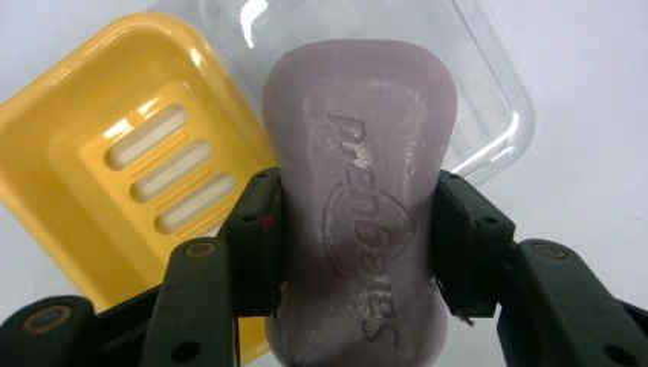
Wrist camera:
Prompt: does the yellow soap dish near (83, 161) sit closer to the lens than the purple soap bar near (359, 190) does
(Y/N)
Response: N

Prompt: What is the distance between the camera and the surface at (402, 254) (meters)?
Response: 0.07

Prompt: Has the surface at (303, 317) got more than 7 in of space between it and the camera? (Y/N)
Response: N

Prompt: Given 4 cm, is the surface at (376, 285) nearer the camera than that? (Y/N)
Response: N

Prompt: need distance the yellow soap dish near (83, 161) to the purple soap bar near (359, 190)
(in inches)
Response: 5

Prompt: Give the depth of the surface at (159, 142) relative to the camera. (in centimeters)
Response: 14

